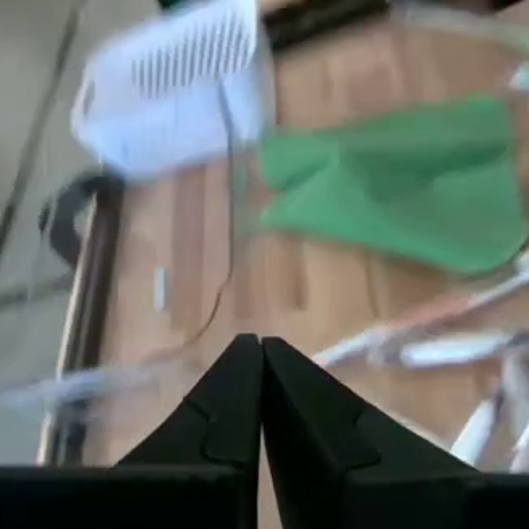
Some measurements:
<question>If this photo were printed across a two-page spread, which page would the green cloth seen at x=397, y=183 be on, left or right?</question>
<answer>right</answer>
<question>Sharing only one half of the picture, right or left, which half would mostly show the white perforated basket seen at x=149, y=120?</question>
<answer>left</answer>
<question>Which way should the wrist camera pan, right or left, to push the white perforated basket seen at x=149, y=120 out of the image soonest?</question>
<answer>right</answer>
